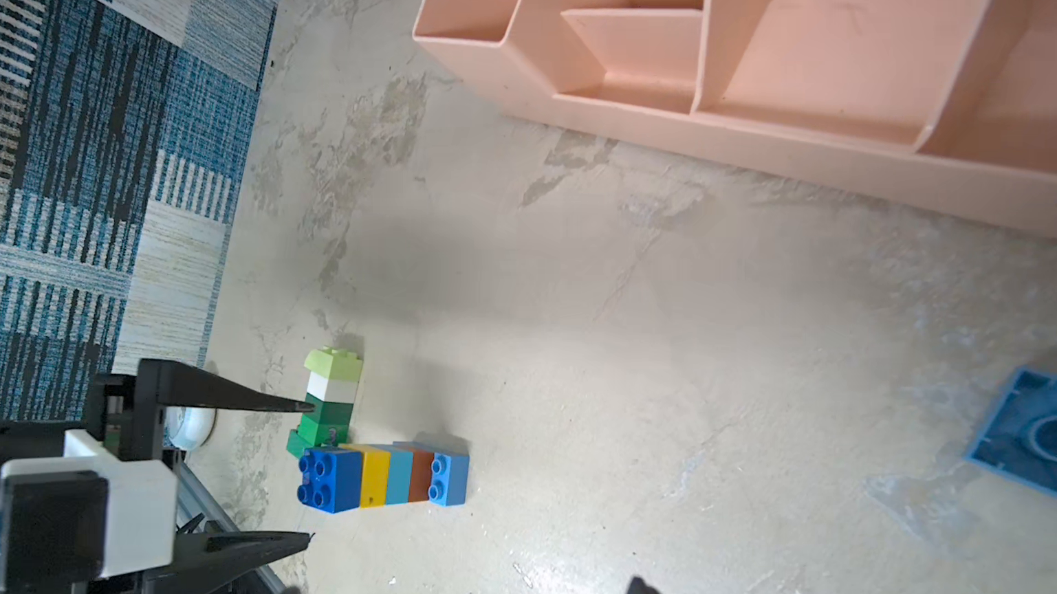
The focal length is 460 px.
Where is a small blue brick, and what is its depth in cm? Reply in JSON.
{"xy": [332, 468], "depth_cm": 27.0}
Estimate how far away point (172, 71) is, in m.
0.677
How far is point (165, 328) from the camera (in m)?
0.730
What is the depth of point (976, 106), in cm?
16.9
